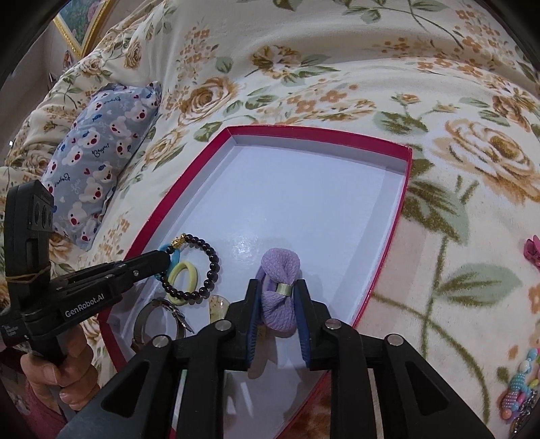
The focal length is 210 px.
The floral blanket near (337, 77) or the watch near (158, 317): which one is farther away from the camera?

floral blanket

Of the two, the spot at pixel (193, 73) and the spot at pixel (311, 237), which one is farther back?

spot at pixel (193, 73)

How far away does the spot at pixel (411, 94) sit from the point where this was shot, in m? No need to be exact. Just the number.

0.18

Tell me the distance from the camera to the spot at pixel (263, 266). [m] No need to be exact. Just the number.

0.12

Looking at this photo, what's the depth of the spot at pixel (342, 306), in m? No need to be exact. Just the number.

0.12

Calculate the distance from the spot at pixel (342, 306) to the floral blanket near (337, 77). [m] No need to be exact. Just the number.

0.34

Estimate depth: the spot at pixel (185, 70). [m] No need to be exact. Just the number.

0.37

